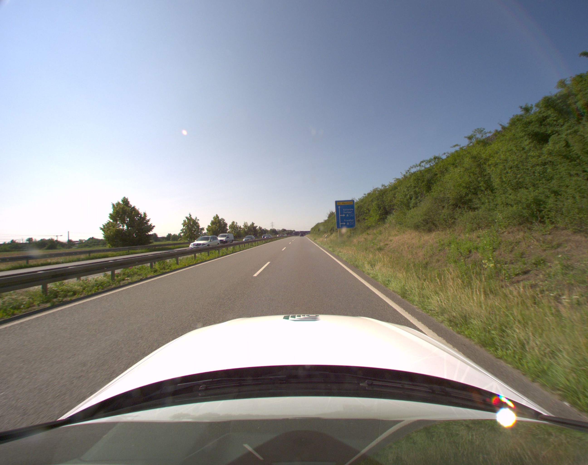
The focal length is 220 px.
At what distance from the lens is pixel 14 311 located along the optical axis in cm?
471

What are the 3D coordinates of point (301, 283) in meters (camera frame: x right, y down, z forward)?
(0.09, 1.54, 6.52)

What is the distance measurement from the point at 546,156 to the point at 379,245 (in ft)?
32.9

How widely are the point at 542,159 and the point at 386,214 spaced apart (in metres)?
16.3

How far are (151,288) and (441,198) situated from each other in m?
12.8

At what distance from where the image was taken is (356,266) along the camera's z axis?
31.2 ft

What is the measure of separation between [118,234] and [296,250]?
22608 millimetres

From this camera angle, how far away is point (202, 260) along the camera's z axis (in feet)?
42.3

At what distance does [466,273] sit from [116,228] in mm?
32986

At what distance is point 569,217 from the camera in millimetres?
5421

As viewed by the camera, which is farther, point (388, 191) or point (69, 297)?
point (388, 191)

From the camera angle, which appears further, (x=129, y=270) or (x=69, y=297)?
(x=129, y=270)

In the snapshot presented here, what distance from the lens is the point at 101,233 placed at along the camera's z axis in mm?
25722

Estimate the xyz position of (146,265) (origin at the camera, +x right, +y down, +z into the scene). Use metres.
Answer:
(-7.13, 1.58, 10.37)

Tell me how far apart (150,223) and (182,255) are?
74.5 ft

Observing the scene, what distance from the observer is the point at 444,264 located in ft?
27.0

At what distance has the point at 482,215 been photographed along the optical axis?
28.6ft

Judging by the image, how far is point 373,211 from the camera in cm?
2254

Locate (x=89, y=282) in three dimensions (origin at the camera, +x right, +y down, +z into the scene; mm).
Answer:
(-6894, 1660, 7274)

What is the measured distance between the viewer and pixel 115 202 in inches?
1090

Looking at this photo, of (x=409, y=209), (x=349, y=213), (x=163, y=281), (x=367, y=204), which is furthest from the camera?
(x=349, y=213)

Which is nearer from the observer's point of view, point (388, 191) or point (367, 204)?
point (388, 191)

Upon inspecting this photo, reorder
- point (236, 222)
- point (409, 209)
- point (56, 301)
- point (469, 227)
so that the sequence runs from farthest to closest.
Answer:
point (236, 222) → point (409, 209) → point (469, 227) → point (56, 301)
